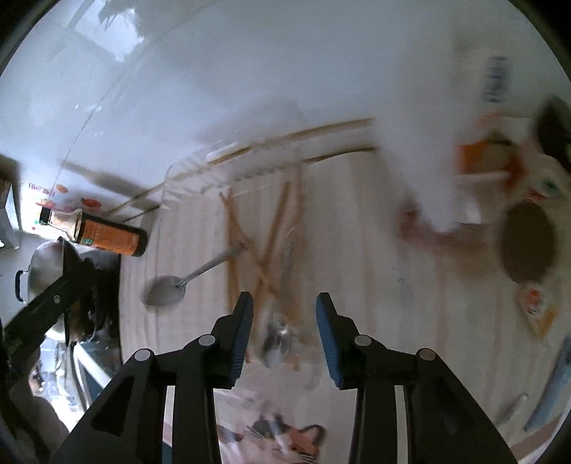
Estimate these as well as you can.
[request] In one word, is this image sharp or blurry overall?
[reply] Blurry
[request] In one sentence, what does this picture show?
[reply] A dark two-fingered gripper is poised over a pale container holding metal and brown stick-like utensils, with other blurry items around it.
[request] In this picture, how far from the camera is the point at pixel (231, 243) in cm? Number only.
[reply] 28.6
[request] How much farther from the camera is the spot at pixel (261, 237) than the blurred metal utensil at pixel (281, 339) in cm? Number only.
[reply] 3.6
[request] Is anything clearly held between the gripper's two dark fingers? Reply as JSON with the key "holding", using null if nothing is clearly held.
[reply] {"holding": null}
